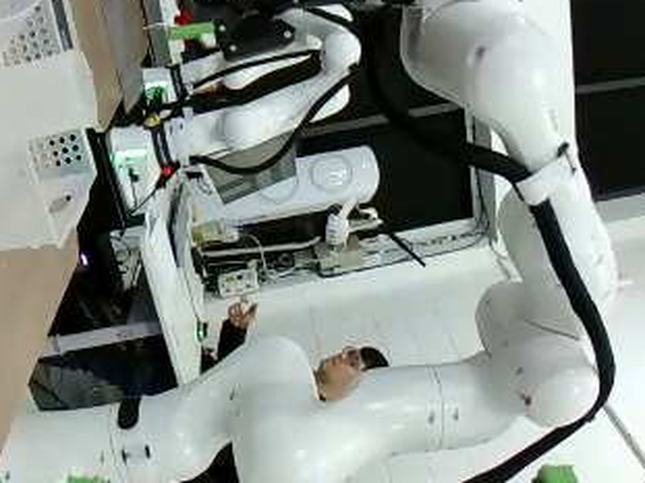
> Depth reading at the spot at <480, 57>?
~0.6 m
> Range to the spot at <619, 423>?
~3.3 m
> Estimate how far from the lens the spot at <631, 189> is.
~5.3 m
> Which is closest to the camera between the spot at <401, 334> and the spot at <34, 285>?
the spot at <34, 285>
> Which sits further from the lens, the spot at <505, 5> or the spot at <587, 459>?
the spot at <587, 459>
